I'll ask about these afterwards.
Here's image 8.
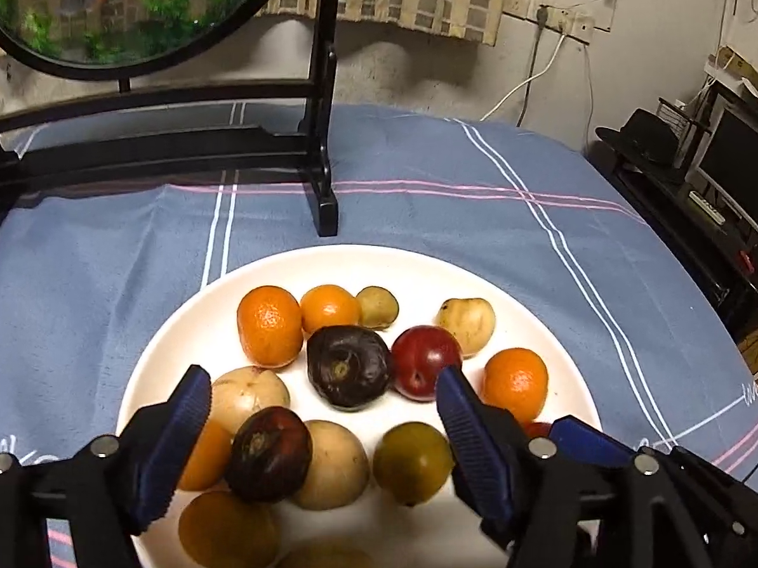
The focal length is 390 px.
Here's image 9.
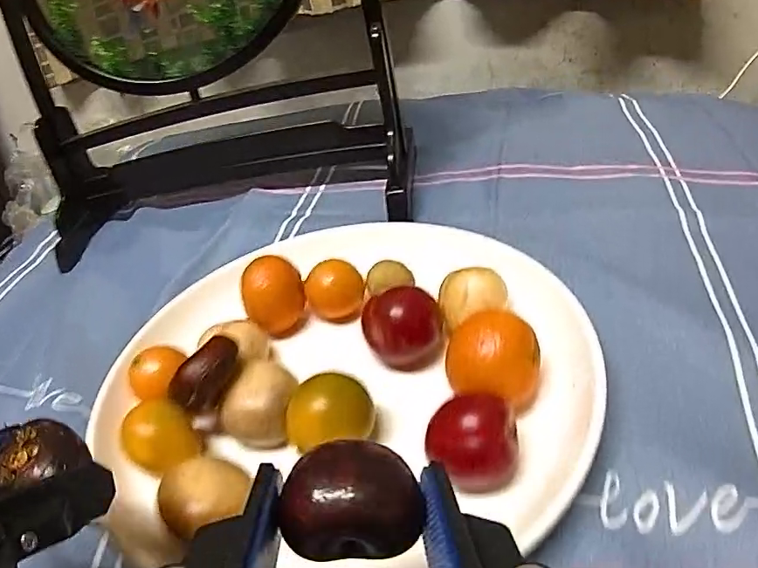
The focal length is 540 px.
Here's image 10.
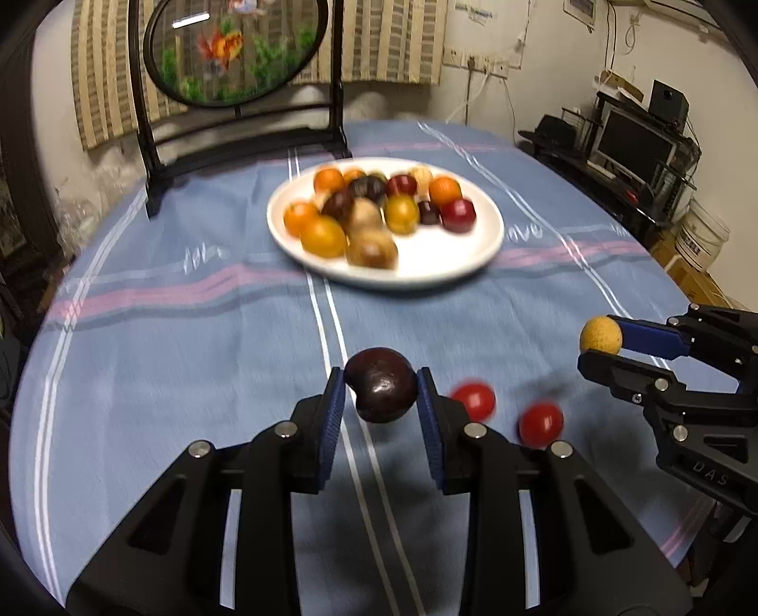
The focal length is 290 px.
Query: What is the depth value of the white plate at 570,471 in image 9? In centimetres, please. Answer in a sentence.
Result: From where the picture was taken, the white plate at 570,471 in image 9 is about 18.3 centimetres away.
